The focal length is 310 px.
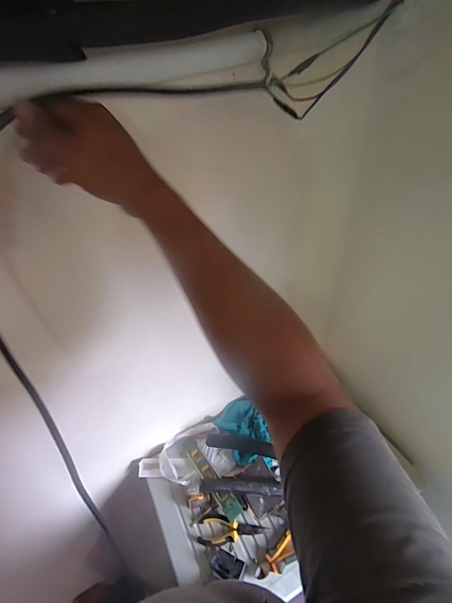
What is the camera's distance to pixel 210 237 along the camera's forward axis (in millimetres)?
301

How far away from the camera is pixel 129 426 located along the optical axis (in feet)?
2.52

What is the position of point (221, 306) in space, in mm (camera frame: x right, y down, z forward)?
(-5, 5, 313)

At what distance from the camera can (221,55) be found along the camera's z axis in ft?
1.26

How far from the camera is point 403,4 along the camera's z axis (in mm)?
450

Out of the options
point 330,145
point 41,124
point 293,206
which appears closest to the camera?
point 41,124

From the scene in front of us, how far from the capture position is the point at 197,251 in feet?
0.98

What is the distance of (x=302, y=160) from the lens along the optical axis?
0.63m

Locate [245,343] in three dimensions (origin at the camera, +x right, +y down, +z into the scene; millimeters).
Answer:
(20, 42, 313)

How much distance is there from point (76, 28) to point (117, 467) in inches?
34.19

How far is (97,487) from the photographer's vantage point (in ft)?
2.55

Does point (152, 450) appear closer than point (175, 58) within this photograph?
No

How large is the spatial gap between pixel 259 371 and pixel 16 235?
0.36m

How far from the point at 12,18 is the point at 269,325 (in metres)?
0.36

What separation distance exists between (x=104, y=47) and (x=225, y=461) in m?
0.85

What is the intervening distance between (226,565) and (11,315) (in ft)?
2.11

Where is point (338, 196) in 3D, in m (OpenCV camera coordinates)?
(0.240, -0.224, 0.659)

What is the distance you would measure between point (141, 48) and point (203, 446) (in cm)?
84.0

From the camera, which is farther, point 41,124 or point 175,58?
point 175,58

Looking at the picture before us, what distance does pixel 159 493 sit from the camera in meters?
0.77

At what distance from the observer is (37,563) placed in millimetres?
886

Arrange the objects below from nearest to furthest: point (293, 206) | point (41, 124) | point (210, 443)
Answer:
point (41, 124) → point (293, 206) → point (210, 443)

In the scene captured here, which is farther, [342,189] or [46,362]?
[342,189]
